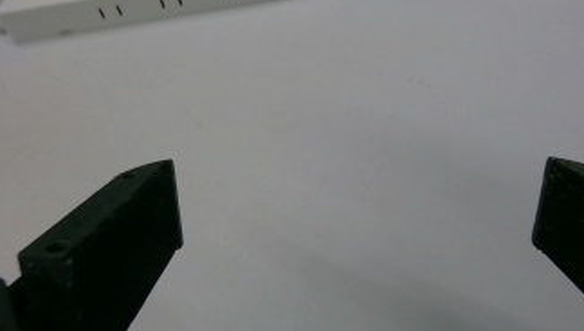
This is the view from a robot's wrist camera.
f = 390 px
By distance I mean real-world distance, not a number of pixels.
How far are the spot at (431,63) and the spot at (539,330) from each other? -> 142 millimetres.
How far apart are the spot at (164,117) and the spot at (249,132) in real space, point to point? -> 51 millimetres.
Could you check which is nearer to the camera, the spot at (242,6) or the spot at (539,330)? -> The spot at (539,330).
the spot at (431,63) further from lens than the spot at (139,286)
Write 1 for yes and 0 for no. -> 1
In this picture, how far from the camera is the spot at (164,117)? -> 214 millimetres.
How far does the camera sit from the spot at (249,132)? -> 197 millimetres.
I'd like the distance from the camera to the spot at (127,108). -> 225 millimetres.
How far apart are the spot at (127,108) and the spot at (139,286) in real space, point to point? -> 167 millimetres.
